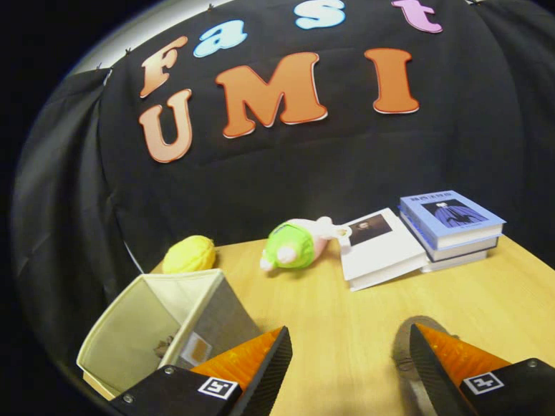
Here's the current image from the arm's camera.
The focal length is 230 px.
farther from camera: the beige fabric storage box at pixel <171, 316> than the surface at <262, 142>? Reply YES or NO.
NO.

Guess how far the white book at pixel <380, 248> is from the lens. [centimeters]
The white book at pixel <380, 248> sits about 41.8 centimeters away.

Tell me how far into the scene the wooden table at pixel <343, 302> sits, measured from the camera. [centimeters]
It's roughly 36.8 centimeters from the lens.

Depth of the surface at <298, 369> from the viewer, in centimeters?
Close to 25.0 centimeters.

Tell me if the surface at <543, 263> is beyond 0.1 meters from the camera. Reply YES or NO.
YES.

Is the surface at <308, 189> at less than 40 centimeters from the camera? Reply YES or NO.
NO.

